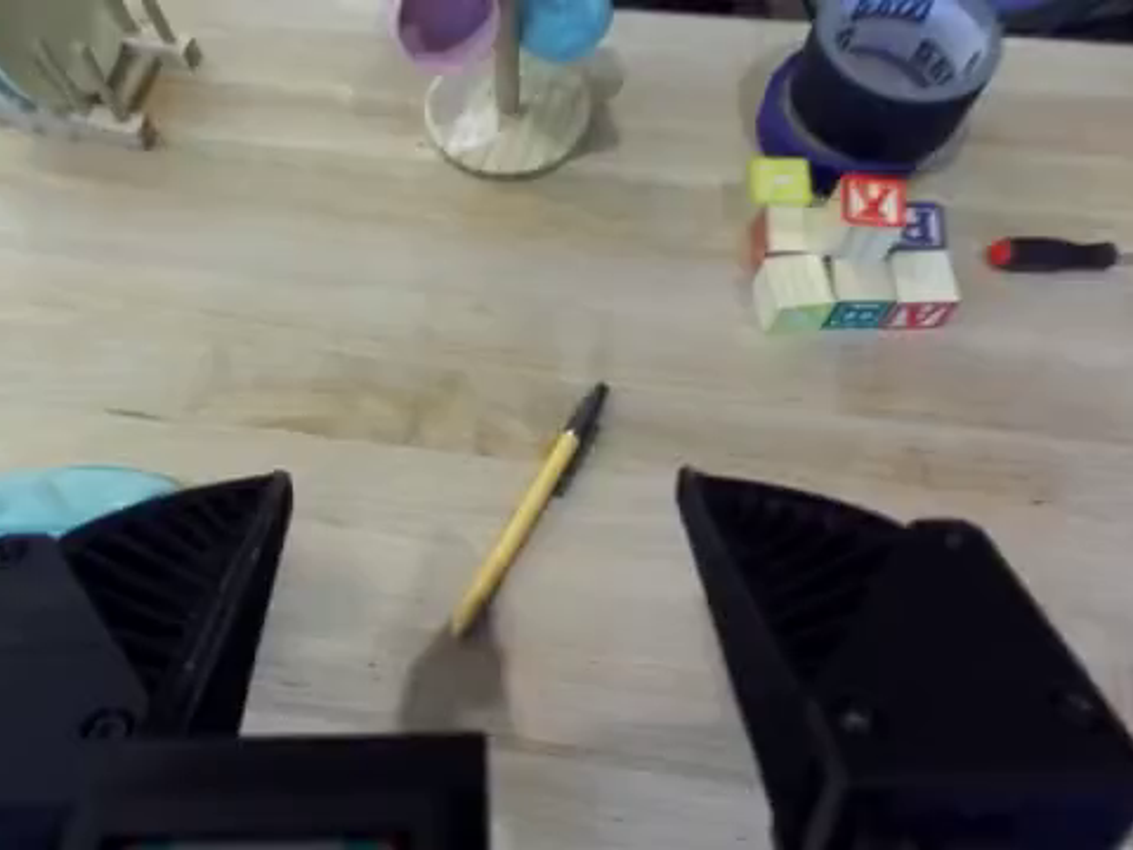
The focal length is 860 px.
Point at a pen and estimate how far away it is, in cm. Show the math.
Location: (581, 428)
Opposite edges: (458, 636), (606, 388)
Span in pixels = sqrt((606 - 458)^2 + (636 - 388)^2) = 289 px
Actual span: about 14.4 cm
Depth = focal length * actual span / span in pixels = 860 * 14.4 / 289 = 42.9 cm
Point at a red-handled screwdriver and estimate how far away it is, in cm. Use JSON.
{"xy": [1020, 251], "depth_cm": 45.9}
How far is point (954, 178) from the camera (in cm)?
49.7
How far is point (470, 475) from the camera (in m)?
0.438
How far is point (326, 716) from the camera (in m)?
0.396
